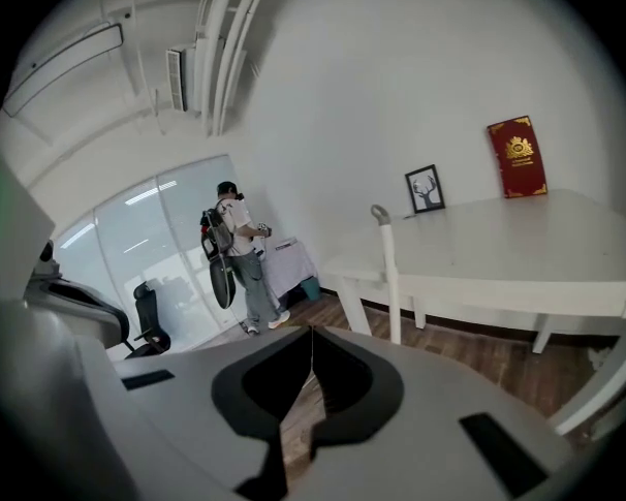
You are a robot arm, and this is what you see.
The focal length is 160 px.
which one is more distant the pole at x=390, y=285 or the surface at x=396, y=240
surface at x=396, y=240
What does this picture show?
A fisheye view past a gripper's jaws shows a room with a white table holding upright items against the wall, while a person wearing a backpack stands near a cloth-covered table in the background.
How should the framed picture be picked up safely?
Grip it gently by the edges of its frame and keep it upright, without pressing on the front.
